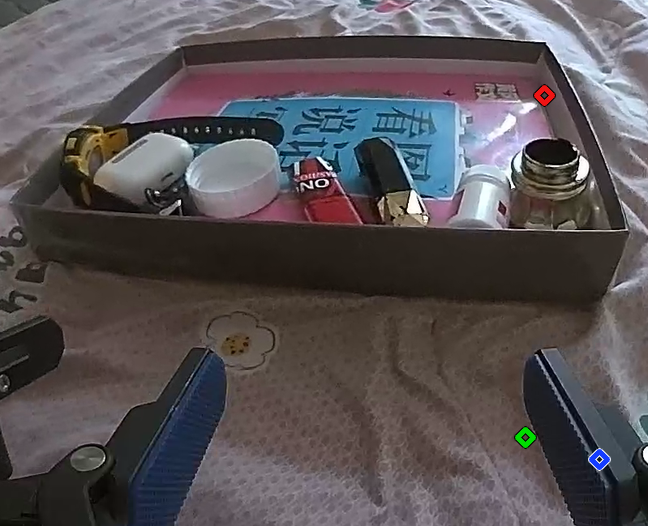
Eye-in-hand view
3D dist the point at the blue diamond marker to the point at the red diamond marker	30.7 cm
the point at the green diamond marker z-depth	16.2 cm
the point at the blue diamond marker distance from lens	7.1 cm
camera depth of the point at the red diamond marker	31.5 cm
